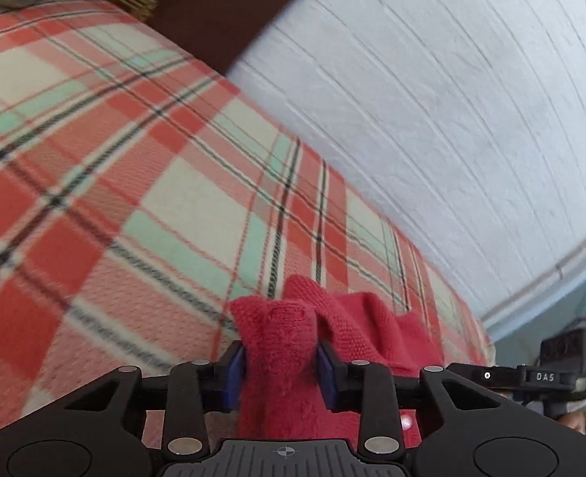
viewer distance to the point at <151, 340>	14.9 centimeters
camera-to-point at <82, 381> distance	11.0 centimeters
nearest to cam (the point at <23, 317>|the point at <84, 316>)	the point at <23, 317>
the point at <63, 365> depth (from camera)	10.9 centimeters
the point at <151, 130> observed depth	26.0 centimeters
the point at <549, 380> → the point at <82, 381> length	34.7 centimeters
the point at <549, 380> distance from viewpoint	21.7 centimeters
